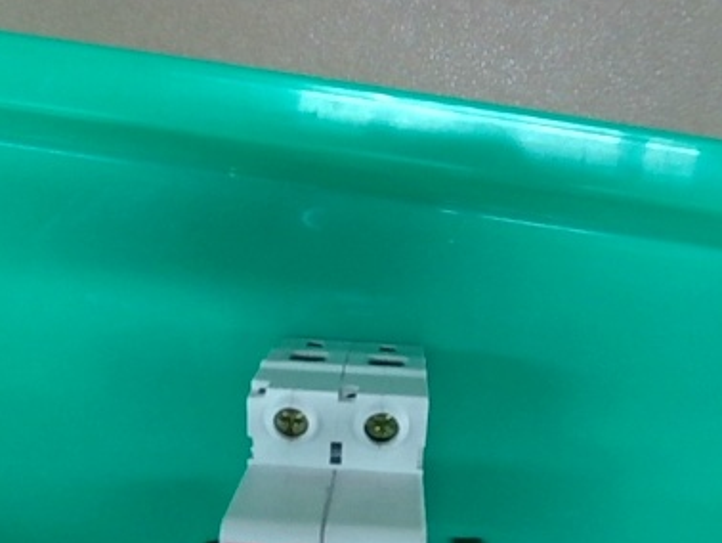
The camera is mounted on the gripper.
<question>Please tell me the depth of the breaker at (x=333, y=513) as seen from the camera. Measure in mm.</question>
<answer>About 137 mm</answer>
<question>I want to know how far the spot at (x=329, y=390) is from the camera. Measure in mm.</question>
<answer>About 151 mm</answer>
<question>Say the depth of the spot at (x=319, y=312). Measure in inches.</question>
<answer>About 7.2 in</answer>
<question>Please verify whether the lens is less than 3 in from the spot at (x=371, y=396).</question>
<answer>No</answer>
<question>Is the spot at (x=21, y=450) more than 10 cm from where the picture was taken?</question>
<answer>Yes</answer>
